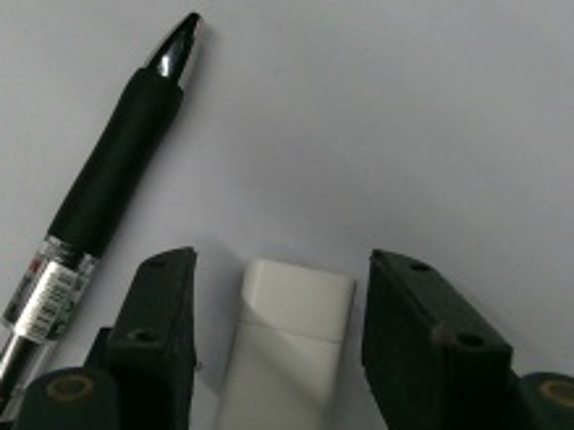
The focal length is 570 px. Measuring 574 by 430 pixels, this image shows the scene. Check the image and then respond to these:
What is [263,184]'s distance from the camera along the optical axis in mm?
121

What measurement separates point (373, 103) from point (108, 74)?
0.06 m

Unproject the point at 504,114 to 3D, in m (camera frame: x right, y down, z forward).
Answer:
(0.046, -0.021, 0.129)

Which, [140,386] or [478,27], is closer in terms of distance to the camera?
[140,386]

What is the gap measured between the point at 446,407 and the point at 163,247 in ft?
0.22

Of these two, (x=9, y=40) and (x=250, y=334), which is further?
(x=9, y=40)

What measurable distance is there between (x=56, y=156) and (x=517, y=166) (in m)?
0.10

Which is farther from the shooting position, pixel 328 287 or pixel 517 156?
pixel 517 156

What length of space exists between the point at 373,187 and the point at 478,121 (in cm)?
2.7

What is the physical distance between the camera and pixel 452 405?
0.230 feet

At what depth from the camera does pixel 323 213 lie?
0.398ft

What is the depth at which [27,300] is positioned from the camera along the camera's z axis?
0.336 ft

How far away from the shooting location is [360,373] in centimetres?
11.7

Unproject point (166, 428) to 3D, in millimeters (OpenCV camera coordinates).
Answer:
(-15, 27, 68)

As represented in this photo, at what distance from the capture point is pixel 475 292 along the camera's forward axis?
121 mm

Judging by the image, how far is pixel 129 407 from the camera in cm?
6.7

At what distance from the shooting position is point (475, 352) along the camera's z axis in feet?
0.23

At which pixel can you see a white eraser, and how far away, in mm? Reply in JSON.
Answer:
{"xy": [273, 397], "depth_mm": 94}
